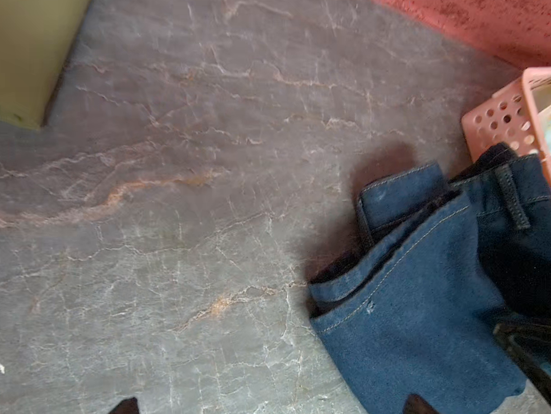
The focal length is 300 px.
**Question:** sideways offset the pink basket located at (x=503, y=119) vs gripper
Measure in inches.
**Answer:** right by 10.6 inches

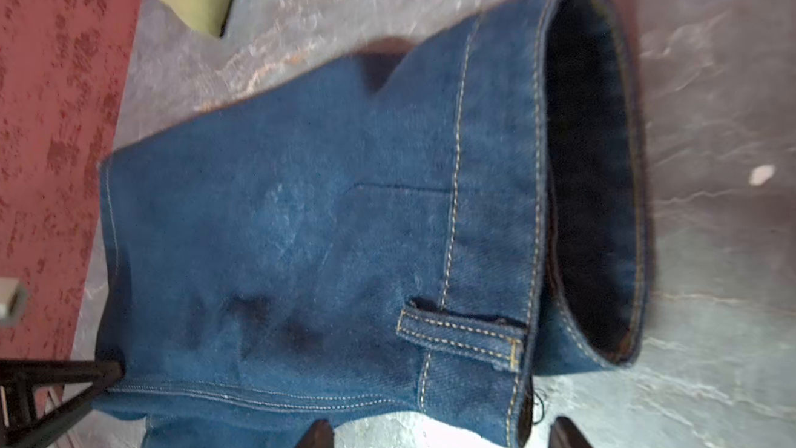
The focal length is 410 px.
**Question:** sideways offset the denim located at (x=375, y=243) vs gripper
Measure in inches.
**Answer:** left by 1.2 inches

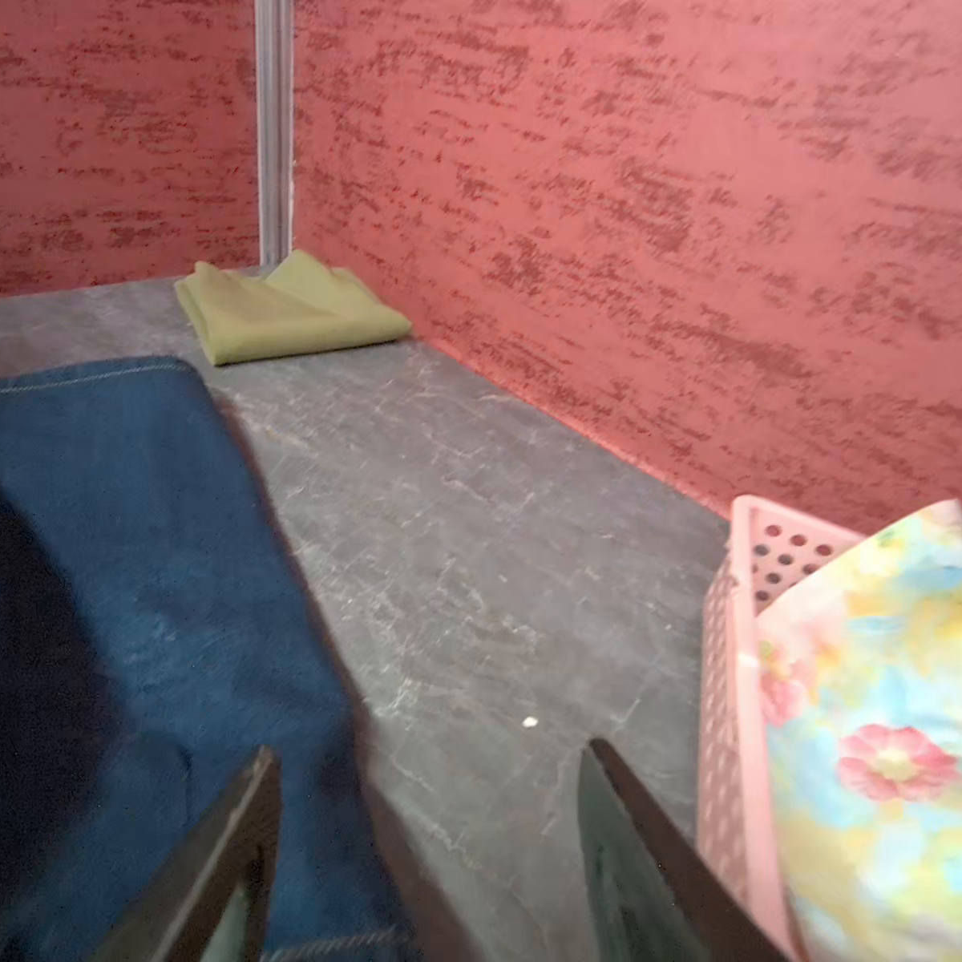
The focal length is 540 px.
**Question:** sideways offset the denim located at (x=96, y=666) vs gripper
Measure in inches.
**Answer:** left by 6.4 inches

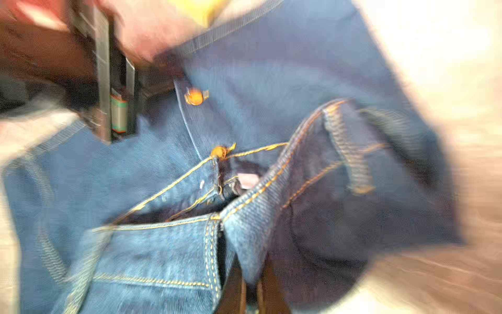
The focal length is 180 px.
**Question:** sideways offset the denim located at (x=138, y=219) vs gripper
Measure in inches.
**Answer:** left by 4.6 inches

